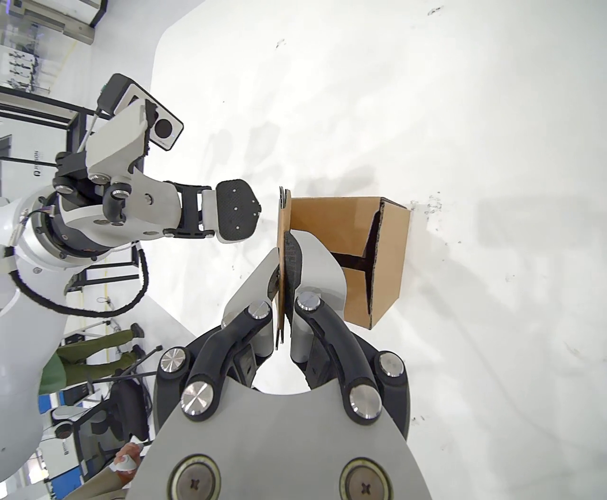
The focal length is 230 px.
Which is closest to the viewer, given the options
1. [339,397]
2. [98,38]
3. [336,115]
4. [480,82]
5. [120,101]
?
[339,397]

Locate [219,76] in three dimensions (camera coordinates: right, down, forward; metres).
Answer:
(-0.107, -0.257, 0.344)

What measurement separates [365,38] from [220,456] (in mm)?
309

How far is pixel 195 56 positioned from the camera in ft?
1.250

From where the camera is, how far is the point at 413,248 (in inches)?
7.67

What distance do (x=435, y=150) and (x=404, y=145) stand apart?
26mm

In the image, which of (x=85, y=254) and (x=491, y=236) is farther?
(x=85, y=254)

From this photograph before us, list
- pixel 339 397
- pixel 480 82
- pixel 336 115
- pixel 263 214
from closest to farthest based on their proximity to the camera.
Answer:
1. pixel 339 397
2. pixel 480 82
3. pixel 336 115
4. pixel 263 214

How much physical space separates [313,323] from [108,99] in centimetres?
23.6

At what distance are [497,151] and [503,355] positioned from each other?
153 millimetres

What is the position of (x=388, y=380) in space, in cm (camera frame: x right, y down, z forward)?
(2.9, 4.1, 6.5)

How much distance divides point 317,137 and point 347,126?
0.035m

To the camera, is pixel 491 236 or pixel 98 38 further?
pixel 98 38

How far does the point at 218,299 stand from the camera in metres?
0.368

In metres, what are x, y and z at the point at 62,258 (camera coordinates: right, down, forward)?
(-0.186, 0.013, 0.183)

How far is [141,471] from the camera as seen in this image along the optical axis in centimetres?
4.6

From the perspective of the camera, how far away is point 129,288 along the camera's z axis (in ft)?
6.895

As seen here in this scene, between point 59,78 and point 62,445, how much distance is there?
504.7 cm

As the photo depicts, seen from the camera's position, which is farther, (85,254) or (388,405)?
(85,254)

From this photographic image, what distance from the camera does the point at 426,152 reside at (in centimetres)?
18.5

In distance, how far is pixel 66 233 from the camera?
170 millimetres

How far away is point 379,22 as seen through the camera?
7.84 inches

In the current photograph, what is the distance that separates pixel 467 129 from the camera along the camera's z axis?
16.5cm
